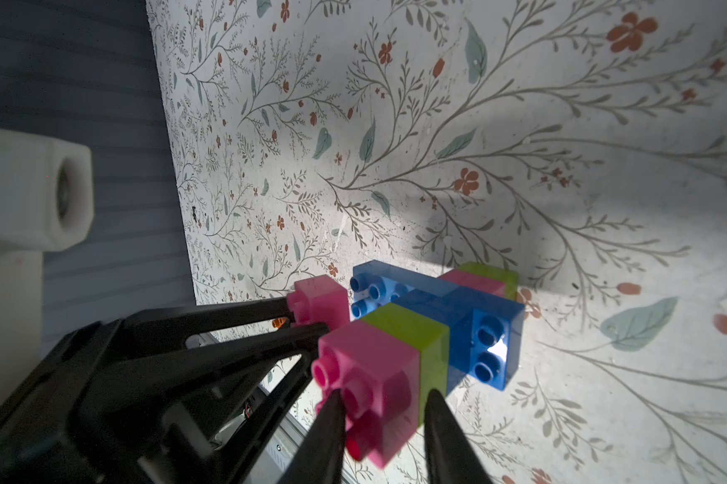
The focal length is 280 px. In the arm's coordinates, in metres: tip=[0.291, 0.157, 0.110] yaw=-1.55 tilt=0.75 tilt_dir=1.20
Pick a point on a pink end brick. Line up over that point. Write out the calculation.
Pink end brick: at (368, 365)
Where the gripper would land: (390, 404)
Error right in the picture ≈ -0.002 m
Error up in the picture ≈ 0.017 m
Picture right, in the arm's axes = (cos(yaw), sin(yaw)) = (cos(-1.55), sin(-1.55)) = (0.021, -1.000)
Picture up, in the arm's axes = (-sin(yaw), cos(yaw)) = (1.000, 0.021)
Move = error right · picture right + error up · picture up = -0.002 · (0.021, -1.000) + 0.017 · (1.000, 0.021) = (0.017, 0.002) m
New position = tip + move = (0.291, 0.157) + (0.017, 0.002) = (0.308, 0.159) m
Distance to move = √(0.017² + 0.002²) = 0.017 m
Lined up before the move (within 0.02 m)? 0.017 < 0.02, so yes
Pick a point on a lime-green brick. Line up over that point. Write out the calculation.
Lime-green brick: at (424, 334)
Where the gripper would land: (390, 404)
Error right in the picture ≈ 0.001 m
Error up in the picture ≈ 0.018 m
Picture right, in the arm's axes = (cos(yaw), sin(yaw)) = (cos(-1.55), sin(-1.55)) = (0.021, -1.000)
Picture up, in the arm's axes = (-sin(yaw), cos(yaw)) = (1.000, 0.021)
Move = error right · picture right + error up · picture up = 0.001 · (0.021, -1.000) + 0.018 · (1.000, 0.021) = (0.018, -0.001) m
New position = tip + move = (0.291, 0.157) + (0.018, -0.001) = (0.309, 0.156) m
Distance to move = √(0.018² + (-0.001)²) = 0.018 m
Lined up before the move (within 0.02 m)? 0.018 < 0.02, so yes
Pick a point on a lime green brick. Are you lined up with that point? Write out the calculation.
Lime green brick: at (508, 276)
Where the gripper would land: (390, 404)
Error right in the picture ≈ 0.004 m
Error up in the picture ≈ 0.021 m
Picture right, in the arm's axes = (cos(yaw), sin(yaw)) = (cos(-1.55), sin(-1.55)) = (0.021, -1.000)
Picture up, in the arm's axes = (-sin(yaw), cos(yaw)) = (1.000, 0.021)
Move = error right · picture right + error up · picture up = 0.004 · (0.021, -1.000) + 0.021 · (1.000, 0.021) = (0.021, -0.004) m
New position = tip + move = (0.291, 0.157) + (0.021, -0.004) = (0.312, 0.153) m
Distance to move = √(0.021² + (-0.004)²) = 0.021 m
Lined up (within 0.02 m)? 0.021 ≥ 0.02, so no
